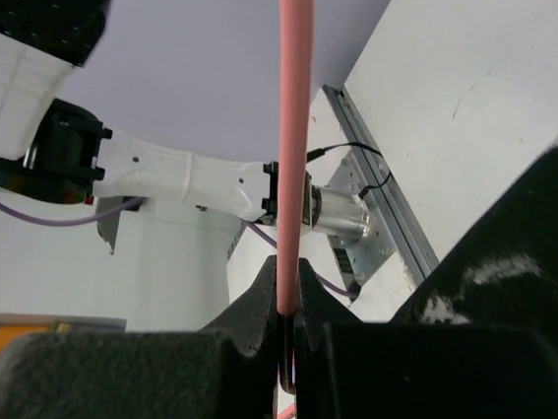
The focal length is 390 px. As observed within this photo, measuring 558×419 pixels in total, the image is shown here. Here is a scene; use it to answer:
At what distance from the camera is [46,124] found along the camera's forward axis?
0.366 m

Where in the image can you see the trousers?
(530, 260)

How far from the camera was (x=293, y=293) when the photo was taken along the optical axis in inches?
3.85

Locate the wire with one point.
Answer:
[290,162]

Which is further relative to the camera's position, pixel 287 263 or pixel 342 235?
pixel 342 235

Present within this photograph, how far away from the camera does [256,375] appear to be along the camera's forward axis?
4.8 centimetres

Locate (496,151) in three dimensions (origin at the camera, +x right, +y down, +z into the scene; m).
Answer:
(0.217, -0.058, 0.377)

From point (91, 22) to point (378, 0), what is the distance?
21.66 inches

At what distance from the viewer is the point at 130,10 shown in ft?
1.954

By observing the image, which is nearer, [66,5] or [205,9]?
[66,5]

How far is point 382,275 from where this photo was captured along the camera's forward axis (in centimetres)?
50.0

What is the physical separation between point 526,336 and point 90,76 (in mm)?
770

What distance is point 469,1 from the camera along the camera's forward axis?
1.446ft

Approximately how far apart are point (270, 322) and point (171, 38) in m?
0.653

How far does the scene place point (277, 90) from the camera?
0.727 meters

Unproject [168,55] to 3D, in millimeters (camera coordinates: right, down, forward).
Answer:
(-188, -262, 658)

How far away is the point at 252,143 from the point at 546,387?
31.68 inches

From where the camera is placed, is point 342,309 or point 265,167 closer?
point 342,309

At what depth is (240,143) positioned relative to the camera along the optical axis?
814 millimetres
